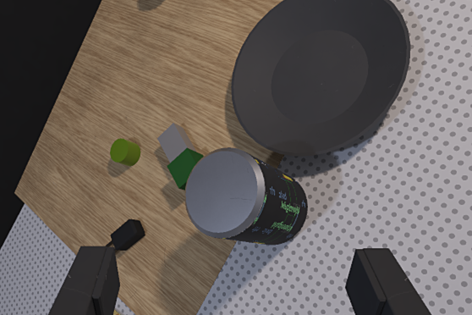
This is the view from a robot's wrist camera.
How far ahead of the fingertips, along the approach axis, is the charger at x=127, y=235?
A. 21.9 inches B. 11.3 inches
B. 11.3 inches

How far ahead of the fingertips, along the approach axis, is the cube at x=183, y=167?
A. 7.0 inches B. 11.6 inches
B. 11.6 inches

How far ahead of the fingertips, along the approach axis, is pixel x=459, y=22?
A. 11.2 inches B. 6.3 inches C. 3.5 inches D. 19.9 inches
A. 11.2 inches

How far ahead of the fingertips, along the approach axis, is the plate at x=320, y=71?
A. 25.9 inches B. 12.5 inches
B. 12.5 inches

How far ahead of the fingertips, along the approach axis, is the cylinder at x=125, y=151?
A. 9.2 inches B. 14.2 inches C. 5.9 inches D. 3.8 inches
B. 14.2 inches

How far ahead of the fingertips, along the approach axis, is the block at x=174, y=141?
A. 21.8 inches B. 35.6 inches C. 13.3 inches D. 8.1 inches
C. 13.3 inches

